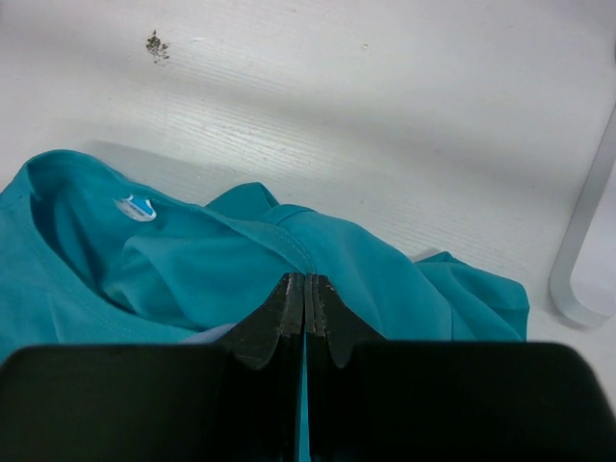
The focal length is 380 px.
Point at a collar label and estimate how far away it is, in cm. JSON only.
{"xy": [136, 206], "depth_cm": 23.4}
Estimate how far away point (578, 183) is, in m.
0.248
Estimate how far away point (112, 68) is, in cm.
25.7
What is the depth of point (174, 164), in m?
0.256
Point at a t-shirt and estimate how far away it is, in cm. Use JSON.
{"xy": [405, 279], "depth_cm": 22.4}
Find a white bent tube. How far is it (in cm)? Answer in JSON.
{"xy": [576, 241], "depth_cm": 23.6}
